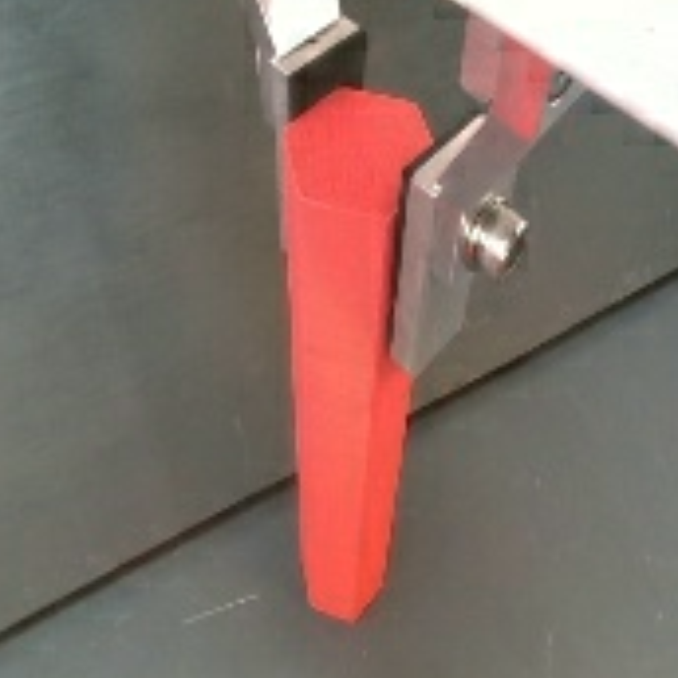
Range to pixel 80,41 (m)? approx. 0.224 metres
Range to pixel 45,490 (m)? approx. 0.225 metres
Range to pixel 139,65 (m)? approx. 0.231 metres
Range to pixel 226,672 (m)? approx. 0.221 metres
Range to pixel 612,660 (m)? approx. 0.223 metres
